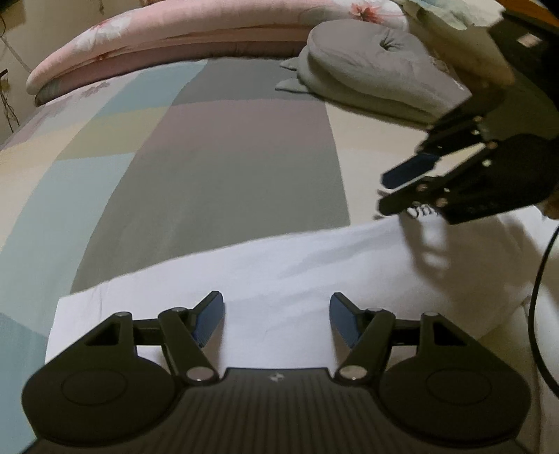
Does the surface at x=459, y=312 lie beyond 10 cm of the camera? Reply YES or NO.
YES

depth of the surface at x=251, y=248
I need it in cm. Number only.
19.4

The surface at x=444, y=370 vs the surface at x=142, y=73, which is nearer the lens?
surface at x=444, y=370

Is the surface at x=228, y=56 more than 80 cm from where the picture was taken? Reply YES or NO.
NO

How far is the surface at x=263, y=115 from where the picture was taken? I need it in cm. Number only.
31.7

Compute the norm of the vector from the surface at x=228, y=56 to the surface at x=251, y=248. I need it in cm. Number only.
54.1

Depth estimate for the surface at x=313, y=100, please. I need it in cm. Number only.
35.0

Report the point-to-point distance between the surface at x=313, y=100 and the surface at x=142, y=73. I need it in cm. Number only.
44.5

